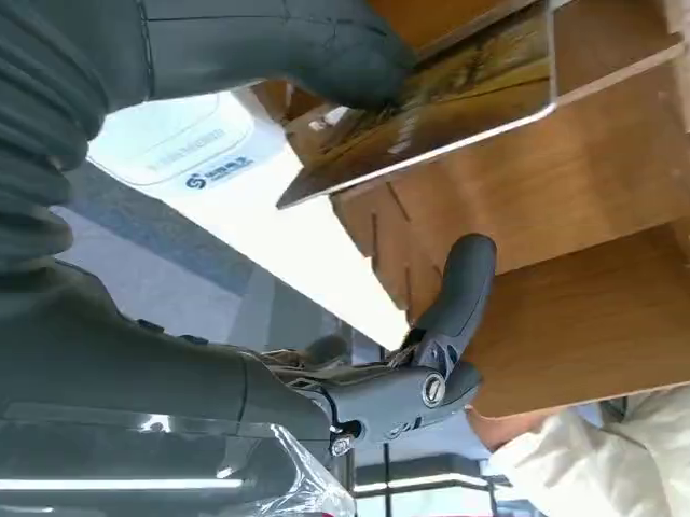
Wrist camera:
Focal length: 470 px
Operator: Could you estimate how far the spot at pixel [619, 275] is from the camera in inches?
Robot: 6.7 inches
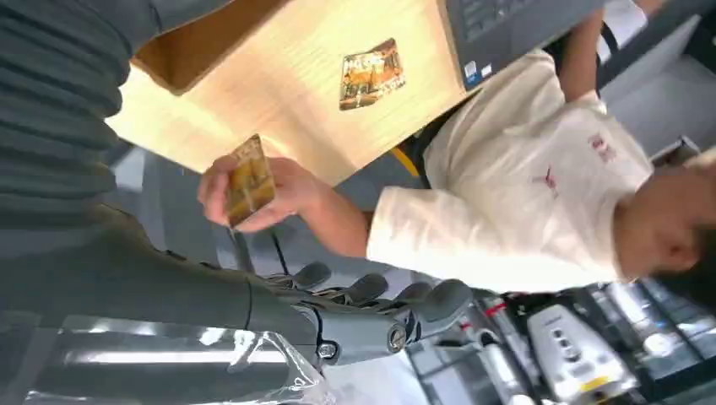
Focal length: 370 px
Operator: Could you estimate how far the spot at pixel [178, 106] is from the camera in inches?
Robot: 14.2 inches
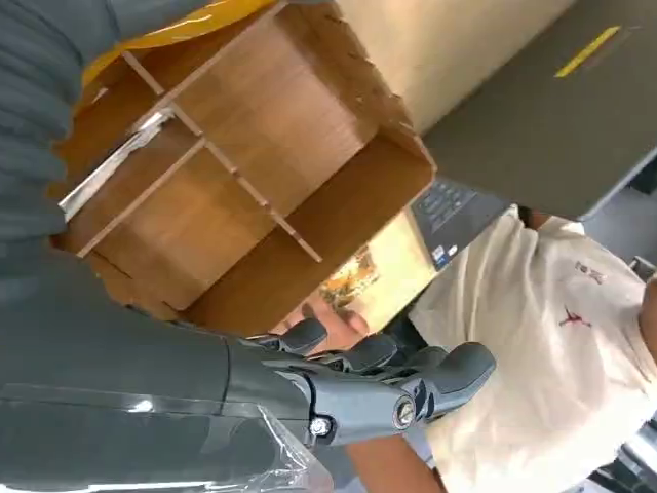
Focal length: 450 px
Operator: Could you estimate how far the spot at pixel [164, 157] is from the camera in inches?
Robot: 9.1 inches
